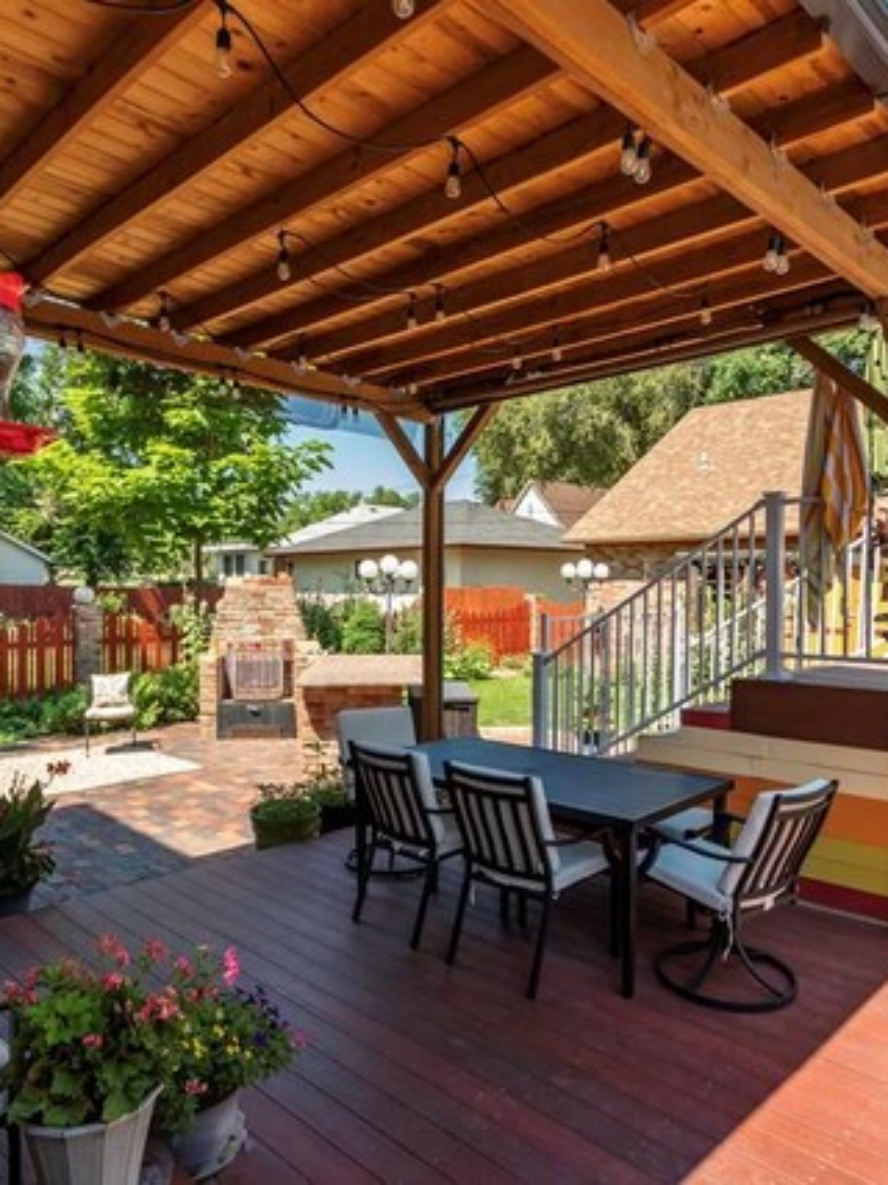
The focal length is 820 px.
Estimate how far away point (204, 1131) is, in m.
2.287
